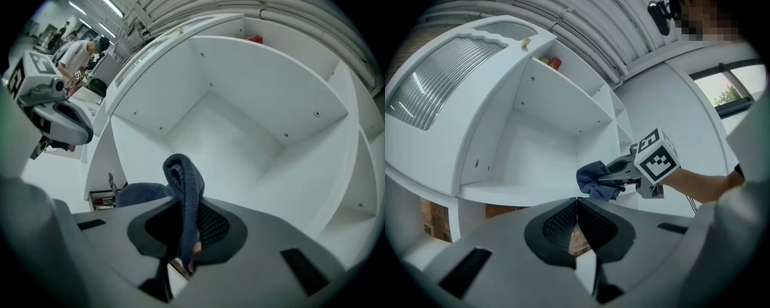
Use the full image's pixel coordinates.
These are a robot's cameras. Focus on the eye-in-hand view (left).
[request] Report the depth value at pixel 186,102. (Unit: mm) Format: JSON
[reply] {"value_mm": 345}
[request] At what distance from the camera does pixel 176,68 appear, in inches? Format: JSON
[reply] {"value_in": 8.4}
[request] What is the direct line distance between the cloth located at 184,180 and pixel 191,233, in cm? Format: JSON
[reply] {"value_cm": 5.8}
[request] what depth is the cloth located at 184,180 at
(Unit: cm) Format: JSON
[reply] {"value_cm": 9.3}
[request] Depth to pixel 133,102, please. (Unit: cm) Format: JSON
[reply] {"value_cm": 21.4}
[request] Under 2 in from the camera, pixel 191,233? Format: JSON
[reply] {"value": false}
